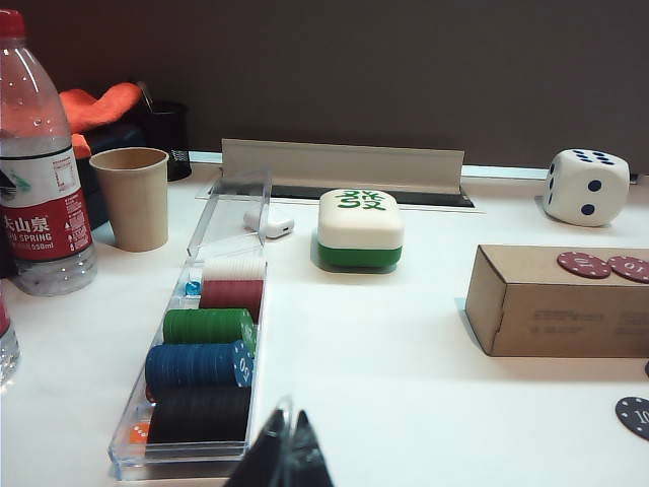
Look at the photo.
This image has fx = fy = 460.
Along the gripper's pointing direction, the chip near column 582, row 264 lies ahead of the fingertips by 24.5 cm.
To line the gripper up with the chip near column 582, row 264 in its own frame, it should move 20.1 cm to the right and 10.9 cm down.
